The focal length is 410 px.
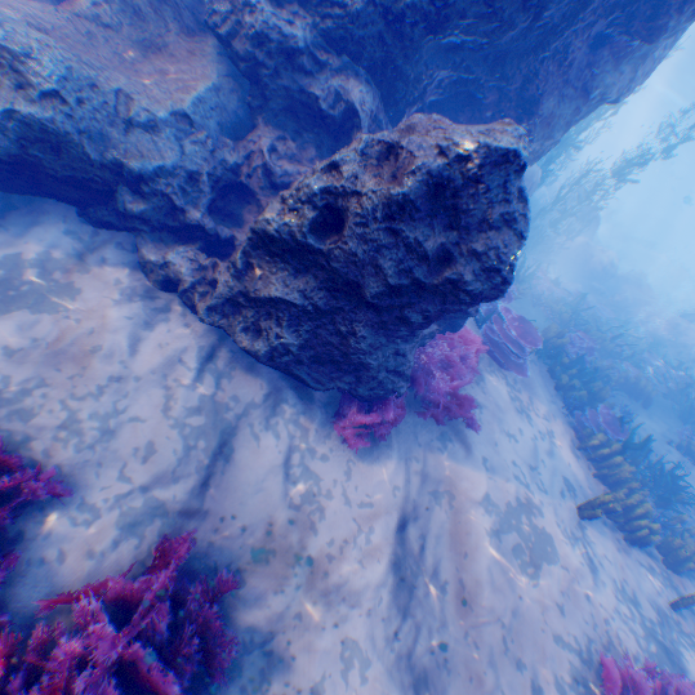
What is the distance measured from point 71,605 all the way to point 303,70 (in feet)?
21.0

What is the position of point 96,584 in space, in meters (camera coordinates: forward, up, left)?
(3.69, -1.98, 2.10)

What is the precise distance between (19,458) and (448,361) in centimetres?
584

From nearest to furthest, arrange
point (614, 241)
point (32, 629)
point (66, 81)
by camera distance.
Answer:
point (32, 629), point (66, 81), point (614, 241)

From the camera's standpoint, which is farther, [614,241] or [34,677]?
[614,241]

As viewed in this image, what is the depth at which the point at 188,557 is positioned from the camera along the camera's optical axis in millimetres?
4218

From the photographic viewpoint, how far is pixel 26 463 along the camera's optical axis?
13.2ft

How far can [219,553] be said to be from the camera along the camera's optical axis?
4.36 m

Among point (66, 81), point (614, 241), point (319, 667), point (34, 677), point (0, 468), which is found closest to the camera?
point (34, 677)

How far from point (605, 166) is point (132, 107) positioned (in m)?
71.0

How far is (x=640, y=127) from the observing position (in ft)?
196

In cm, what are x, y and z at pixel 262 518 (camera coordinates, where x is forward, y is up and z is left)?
(475, -190, 93)

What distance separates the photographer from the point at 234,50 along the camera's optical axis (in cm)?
538

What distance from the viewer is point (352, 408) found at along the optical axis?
5545 mm

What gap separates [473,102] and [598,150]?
204 feet

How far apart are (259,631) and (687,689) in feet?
18.7

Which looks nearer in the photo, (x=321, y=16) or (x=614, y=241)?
(x=321, y=16)

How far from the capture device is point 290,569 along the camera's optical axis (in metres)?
4.61

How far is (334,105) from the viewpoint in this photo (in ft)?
18.6

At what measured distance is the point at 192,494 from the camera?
454 cm

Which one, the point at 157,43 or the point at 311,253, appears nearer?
the point at 311,253

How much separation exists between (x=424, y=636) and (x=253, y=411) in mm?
3283

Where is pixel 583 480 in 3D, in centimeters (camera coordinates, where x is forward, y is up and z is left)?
(823, -269, -482)
